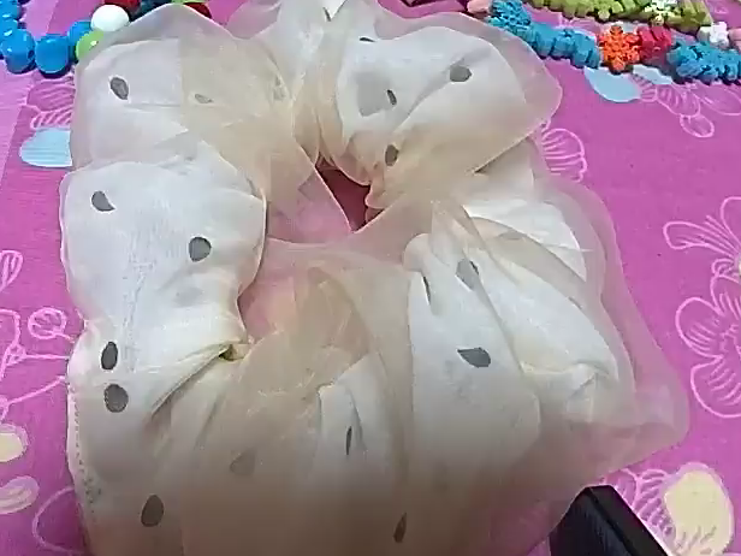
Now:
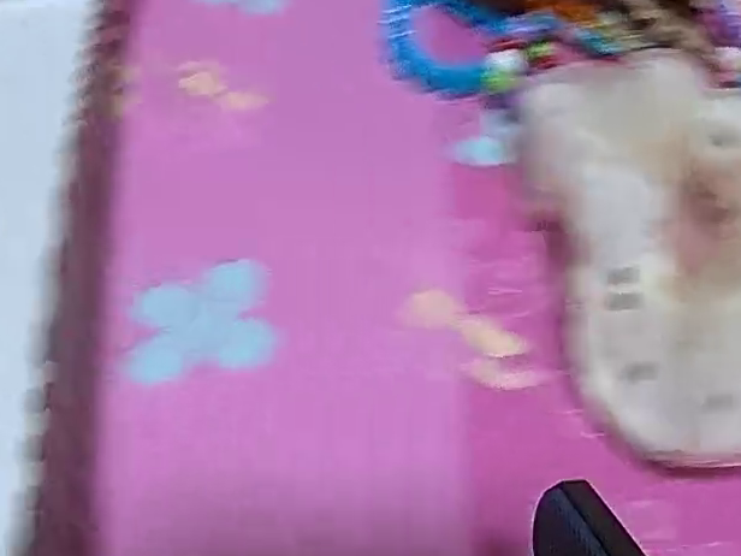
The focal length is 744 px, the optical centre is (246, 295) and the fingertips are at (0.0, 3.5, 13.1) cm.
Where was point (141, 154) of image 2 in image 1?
out of view
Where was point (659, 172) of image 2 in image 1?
[261, 162]
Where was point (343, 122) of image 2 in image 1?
out of view
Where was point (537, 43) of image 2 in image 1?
out of view
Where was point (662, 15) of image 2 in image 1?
out of view
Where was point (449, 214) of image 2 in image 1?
out of view
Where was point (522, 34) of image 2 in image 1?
out of view
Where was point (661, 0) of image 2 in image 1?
out of view
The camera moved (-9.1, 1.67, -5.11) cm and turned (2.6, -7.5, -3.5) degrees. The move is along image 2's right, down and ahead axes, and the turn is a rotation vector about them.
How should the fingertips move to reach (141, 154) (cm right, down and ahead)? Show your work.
Match in image 1: out of view, so can't triangulate
Depth ≈ 22.6 cm
Right of the camera ≈ -3.3 cm
Down from the camera ≈ -4.4 cm
Offset = (right, down, depth) - fingertips = (-3.3, -4.4, 22.6) - (0.0, 3.5, 13.1) = (-3.3, -7.9, 9.5) cm
Between the fingers? no
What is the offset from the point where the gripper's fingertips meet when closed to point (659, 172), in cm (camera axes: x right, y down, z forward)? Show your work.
Match in image 1: (261, 162)
Lens distortion: too large to triangulate
Depth ≈ 17.4 cm
Right of the camera ≈ 11.0 cm
Down from the camera ≈ -3.3 cm
Offset = (right, down, depth) - fingertips = (11.0, -3.3, 17.4) - (0.0, 3.5, 13.1) = (11.0, -6.8, 4.3) cm
Between the fingers? no
